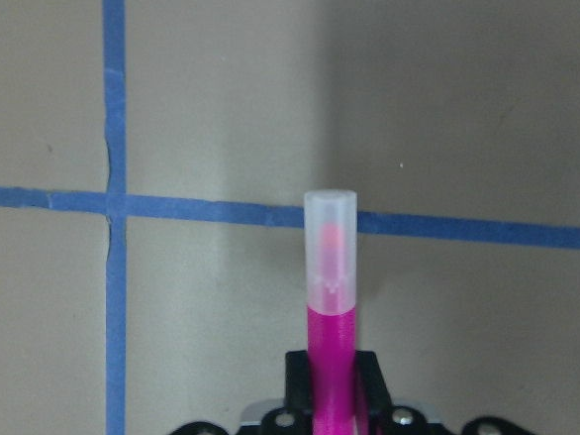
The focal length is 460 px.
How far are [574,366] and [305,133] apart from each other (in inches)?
6.86

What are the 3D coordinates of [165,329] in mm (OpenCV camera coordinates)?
(-63, 57, 233)

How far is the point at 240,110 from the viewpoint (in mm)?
217

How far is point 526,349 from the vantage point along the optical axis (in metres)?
0.224

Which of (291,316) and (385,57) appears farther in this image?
(291,316)

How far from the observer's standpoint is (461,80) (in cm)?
20.7

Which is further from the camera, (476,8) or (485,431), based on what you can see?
(476,8)

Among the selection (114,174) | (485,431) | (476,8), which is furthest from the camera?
(114,174)

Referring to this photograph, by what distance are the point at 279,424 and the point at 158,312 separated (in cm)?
13.4

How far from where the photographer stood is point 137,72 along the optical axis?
0.710 feet

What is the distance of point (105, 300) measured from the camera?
0.237 meters

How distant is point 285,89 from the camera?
214 millimetres

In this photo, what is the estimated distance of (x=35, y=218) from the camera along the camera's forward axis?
0.749ft

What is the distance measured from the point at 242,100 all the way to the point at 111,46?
6.6 centimetres

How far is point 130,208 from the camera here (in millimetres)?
226

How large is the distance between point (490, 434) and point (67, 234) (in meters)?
0.204

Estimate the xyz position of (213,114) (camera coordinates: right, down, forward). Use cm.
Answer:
(-3.6, -4.9, 21.8)

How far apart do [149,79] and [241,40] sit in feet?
0.155

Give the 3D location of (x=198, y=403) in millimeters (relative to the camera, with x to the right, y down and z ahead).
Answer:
(-48, 97, 241)

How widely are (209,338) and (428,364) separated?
11.0cm

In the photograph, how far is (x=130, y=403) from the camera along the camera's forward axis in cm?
24.2

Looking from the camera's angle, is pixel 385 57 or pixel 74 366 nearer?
pixel 385 57

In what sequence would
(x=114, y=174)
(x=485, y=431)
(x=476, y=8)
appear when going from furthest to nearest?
(x=114, y=174), (x=476, y=8), (x=485, y=431)
